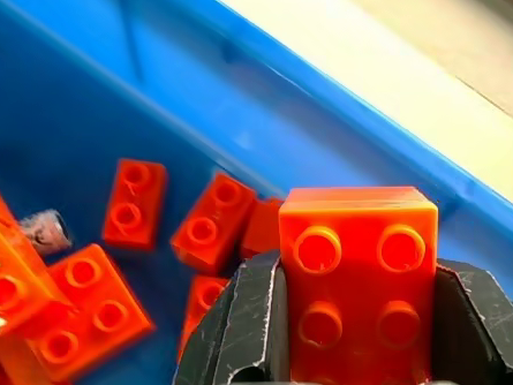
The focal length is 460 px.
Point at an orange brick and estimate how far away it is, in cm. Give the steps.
Location: (137, 194)
Edges: (126, 247), (144, 161)
Size in the image = sqrt((144 - 126)^2 + (247 - 161)^2) = 88 px
Real size ≈ 3.2 cm
Distance = focal length * real size / size in the image = 460 * 3.2 / 88 = 16.7 cm
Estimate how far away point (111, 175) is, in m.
0.168
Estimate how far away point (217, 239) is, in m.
0.154
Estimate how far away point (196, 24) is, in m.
0.133
